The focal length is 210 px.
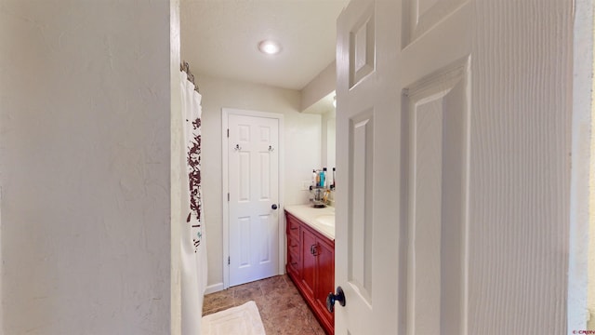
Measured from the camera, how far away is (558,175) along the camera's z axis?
22cm

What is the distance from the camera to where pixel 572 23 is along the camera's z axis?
0.20 meters

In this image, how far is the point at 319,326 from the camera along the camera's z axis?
172 cm

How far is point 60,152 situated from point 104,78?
17cm

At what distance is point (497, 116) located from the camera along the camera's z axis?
0.90 ft

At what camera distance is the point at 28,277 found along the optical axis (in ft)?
1.33

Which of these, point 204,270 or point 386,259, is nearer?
point 386,259

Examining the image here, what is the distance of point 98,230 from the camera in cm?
43

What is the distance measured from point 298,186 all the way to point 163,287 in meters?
2.14

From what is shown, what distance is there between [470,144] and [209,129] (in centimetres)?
220

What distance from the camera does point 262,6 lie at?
123cm

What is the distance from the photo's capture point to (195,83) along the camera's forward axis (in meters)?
2.08

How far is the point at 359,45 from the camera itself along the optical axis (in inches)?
26.1

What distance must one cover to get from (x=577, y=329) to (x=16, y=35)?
3.04ft

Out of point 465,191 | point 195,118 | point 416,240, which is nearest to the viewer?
point 465,191

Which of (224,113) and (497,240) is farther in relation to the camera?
(224,113)

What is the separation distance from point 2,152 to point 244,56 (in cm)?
164

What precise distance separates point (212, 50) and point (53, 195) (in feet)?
5.32

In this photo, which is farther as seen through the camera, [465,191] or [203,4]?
[203,4]

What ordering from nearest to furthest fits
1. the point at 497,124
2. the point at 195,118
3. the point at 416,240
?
the point at 497,124 → the point at 416,240 → the point at 195,118

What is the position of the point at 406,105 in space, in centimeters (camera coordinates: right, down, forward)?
(24, -13, 46)

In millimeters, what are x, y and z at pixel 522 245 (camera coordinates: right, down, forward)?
(265, 91, 246)

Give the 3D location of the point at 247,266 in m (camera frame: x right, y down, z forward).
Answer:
(-0.55, 1.10, 2.34)
